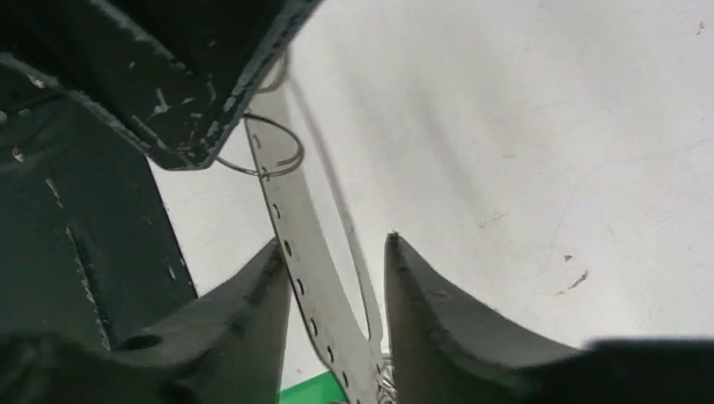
[request] Is pixel <508, 284> less than 16 centimeters out from the lens?
[reply] No
[request] Is pixel <119, 320> less than 80 centimeters out from the lens?
[reply] Yes
[request] Is pixel <457, 61> less than 80 centimeters out from the lens?
[reply] Yes
[request] Is pixel <249, 79> less than 20 centimeters out from the lens?
[reply] Yes
